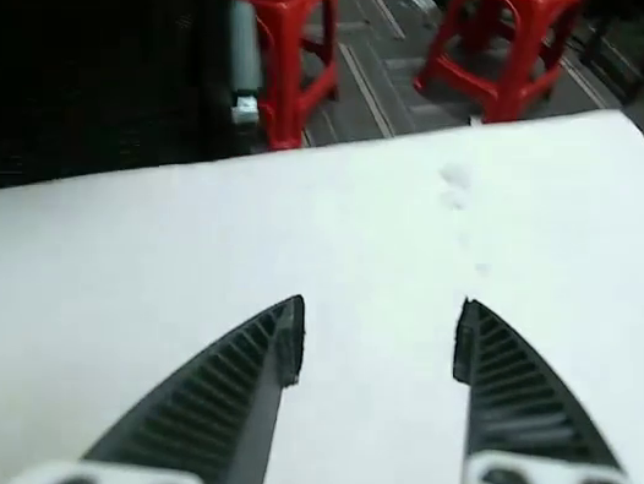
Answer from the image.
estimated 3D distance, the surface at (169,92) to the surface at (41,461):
0.373 meters
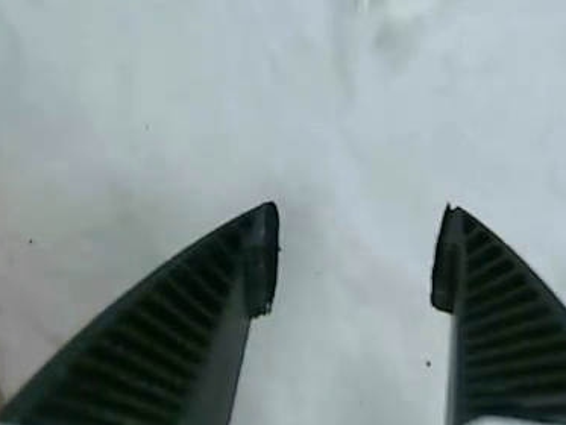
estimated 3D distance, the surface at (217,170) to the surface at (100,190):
0.033 meters
